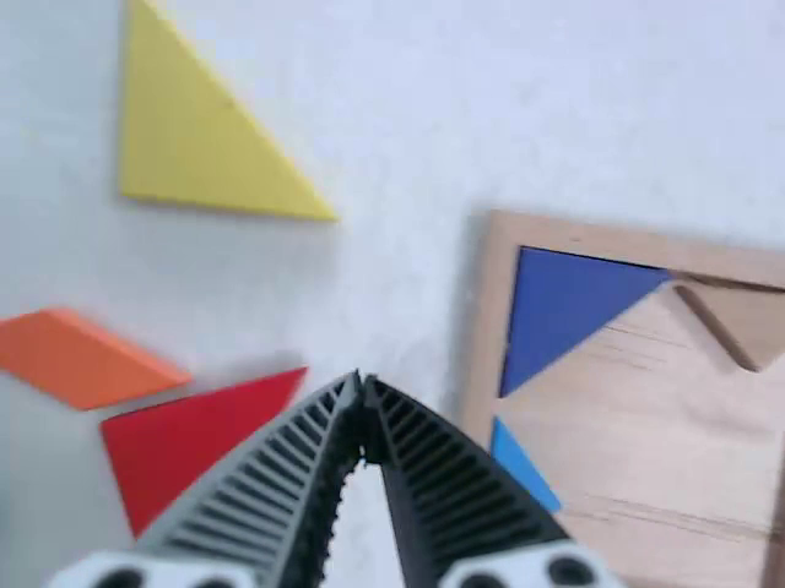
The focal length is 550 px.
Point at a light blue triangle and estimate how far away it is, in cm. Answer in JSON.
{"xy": [523, 466], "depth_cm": 18.0}
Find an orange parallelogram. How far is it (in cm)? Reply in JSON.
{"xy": [81, 359], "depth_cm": 17.7}
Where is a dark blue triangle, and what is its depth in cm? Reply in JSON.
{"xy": [566, 301], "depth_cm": 17.3}
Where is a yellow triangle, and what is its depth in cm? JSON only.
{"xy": [196, 136], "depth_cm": 17.7}
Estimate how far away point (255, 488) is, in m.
0.090
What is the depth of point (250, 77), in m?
0.182
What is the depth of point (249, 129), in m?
0.178
